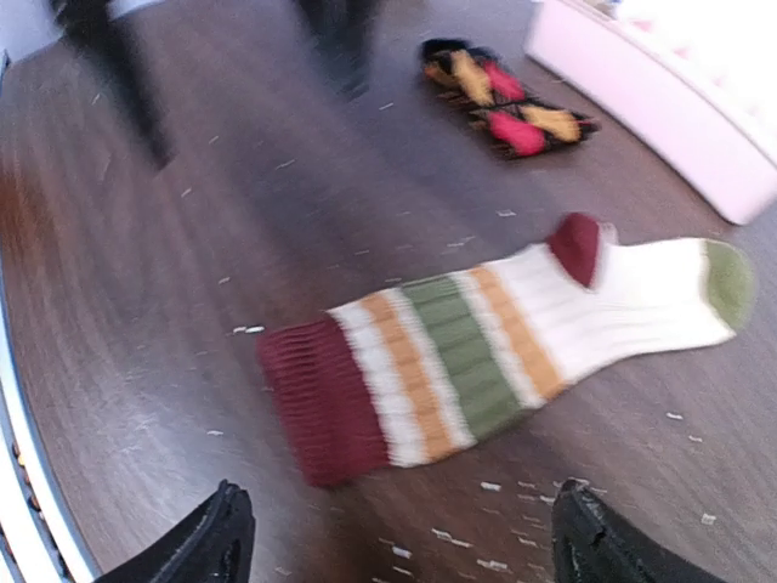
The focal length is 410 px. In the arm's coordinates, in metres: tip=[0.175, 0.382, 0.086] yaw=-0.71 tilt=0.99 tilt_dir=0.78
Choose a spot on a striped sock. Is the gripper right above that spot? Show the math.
Striped sock: pixel (414, 371)
Going straight down, the gripper lands at: (380, 516)
Error right in the image ≈ 0.014 m
Error up in the image ≈ 0.063 m
Image right, in the arm's axes = (cos(yaw), sin(yaw)) = (cos(-0.71), sin(-0.71)) = (0.758, -0.652)
Image up, in the arm's axes = (-sin(yaw), cos(yaw)) = (0.652, 0.758)
Move = error right × image right + error up × image up = 0.014 × (0.758, -0.652) + 0.063 × (0.652, 0.758) = (0.052, 0.039) m
Target = tip + move = (0.175, 0.382) + (0.052, 0.039) = (0.227, 0.421) m
Length of the move = √(0.052² + 0.039²) = 0.065 m
Lined up (within 0.02 m)? 0.065 ≥ 0.02, so no
